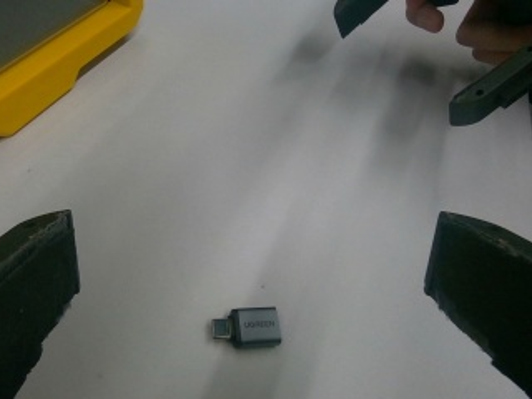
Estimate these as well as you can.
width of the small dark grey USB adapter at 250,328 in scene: 1.4 centimetres
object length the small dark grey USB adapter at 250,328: 2.7 centimetres
